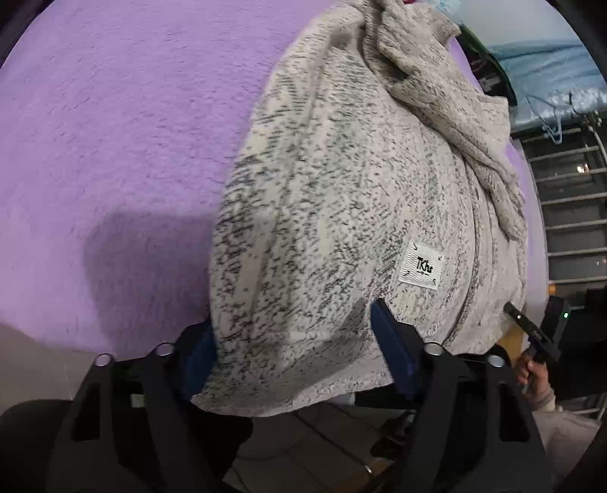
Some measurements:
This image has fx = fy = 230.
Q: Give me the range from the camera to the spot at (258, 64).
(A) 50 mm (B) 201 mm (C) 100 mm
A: (C)
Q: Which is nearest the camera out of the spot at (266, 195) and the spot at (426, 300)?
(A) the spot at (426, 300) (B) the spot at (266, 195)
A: (B)
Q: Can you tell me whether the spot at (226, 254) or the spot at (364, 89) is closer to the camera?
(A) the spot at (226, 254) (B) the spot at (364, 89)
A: (A)
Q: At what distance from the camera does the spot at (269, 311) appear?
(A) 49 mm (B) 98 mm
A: (B)
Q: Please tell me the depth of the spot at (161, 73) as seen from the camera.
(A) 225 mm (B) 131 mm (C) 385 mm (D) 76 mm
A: (D)
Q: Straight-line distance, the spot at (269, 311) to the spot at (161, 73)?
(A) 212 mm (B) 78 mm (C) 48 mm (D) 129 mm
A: (D)
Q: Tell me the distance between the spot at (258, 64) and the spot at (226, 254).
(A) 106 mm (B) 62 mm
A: (A)
